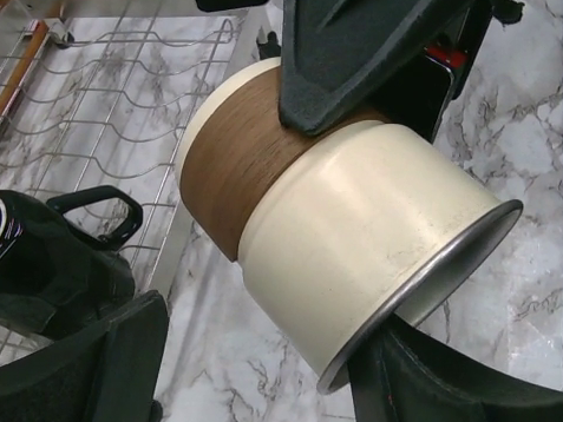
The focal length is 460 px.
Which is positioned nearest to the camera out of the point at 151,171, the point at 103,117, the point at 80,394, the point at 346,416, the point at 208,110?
the point at 80,394

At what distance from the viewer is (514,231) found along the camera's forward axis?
1.166 ft

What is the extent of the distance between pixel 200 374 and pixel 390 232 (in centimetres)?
28.3

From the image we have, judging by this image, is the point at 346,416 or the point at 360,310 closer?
the point at 360,310

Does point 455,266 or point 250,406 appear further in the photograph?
point 250,406

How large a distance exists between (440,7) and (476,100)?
1.049 feet

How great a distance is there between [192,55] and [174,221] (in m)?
0.23

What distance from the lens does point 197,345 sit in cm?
36.0

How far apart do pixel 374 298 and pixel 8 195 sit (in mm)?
236

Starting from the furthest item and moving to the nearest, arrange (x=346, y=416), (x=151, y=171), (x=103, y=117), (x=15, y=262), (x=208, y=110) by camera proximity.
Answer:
(x=103, y=117)
(x=151, y=171)
(x=346, y=416)
(x=15, y=262)
(x=208, y=110)

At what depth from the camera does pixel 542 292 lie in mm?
329

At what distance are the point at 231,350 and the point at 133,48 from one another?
1.234ft

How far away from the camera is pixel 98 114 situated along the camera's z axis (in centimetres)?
50.5

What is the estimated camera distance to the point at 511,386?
0.07 metres

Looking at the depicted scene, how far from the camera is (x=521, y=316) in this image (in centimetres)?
32.4

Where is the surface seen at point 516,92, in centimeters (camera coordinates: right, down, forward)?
(20.6, -10.4, 41.4)

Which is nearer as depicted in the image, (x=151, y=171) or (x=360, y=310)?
(x=360, y=310)

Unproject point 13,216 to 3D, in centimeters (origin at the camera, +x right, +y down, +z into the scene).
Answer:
(-14.7, 0.3, 25.0)

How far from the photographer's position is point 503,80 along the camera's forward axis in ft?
1.39

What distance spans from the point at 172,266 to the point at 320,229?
0.28 m

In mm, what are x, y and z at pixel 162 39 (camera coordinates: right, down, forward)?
(-137, -196, 542)

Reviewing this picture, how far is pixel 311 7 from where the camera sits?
0.14 meters

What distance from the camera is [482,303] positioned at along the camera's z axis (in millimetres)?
334
